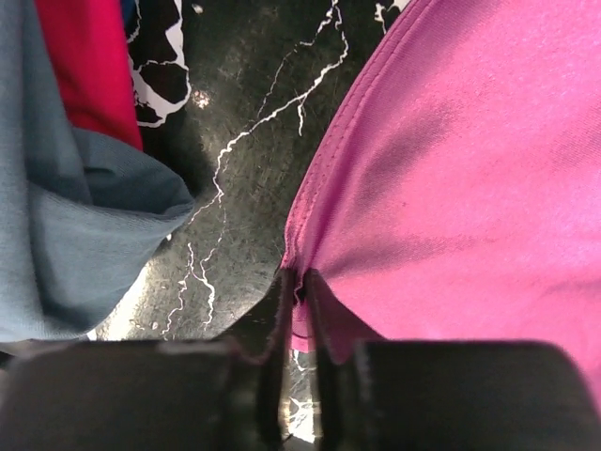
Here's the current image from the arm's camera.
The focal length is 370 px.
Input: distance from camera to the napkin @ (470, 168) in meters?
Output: about 0.125 m
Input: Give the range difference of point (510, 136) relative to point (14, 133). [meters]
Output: about 0.038 m
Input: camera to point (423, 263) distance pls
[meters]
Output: about 0.142 m
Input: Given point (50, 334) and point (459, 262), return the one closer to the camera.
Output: point (50, 334)
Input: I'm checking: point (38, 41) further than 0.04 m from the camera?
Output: yes
